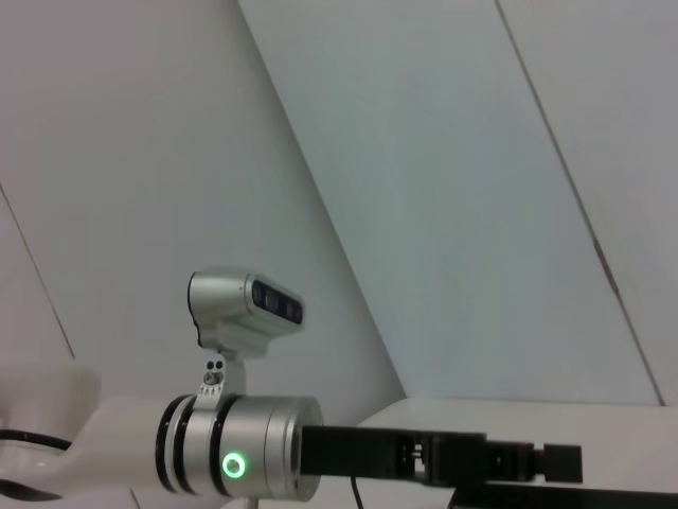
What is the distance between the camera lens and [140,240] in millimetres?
788

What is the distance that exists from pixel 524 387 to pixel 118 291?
48.2 centimetres

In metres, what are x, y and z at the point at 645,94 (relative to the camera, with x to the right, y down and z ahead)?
(0.221, -0.119, 0.477)

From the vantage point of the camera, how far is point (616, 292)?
0.558 m

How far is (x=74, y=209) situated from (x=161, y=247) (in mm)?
107

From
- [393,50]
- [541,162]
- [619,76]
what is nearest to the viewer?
[619,76]

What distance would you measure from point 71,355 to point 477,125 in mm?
512

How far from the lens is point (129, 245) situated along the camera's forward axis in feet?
2.565

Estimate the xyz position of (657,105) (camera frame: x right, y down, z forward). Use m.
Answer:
(0.227, -0.110, 0.472)

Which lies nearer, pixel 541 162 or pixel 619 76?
pixel 619 76

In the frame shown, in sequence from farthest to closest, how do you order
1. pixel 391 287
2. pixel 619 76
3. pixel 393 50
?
pixel 391 287
pixel 393 50
pixel 619 76

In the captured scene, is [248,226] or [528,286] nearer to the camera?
[528,286]

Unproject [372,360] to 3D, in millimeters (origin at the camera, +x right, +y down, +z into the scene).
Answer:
(38, 147, 912)

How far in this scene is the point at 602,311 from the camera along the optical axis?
57.9 cm

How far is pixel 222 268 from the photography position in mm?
832

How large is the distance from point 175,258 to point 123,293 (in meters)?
0.075

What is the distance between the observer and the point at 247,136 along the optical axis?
0.874 meters

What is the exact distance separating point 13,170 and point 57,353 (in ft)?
0.702

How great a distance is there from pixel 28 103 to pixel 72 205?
128mm

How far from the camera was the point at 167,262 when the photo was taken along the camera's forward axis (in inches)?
31.48

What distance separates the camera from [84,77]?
0.788 m

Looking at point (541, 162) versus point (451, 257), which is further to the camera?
point (451, 257)

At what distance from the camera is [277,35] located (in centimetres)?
85.7
